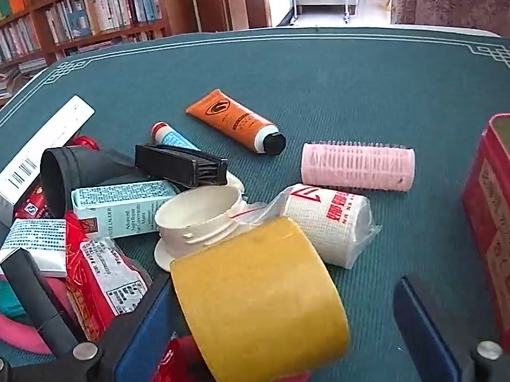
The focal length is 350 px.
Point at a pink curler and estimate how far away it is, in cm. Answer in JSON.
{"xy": [329, 164], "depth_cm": 21.3}
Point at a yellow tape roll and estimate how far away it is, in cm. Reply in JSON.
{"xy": [259, 300], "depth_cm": 10.2}
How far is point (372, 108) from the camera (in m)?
0.290
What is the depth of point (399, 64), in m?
0.346
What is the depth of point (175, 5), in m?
1.238
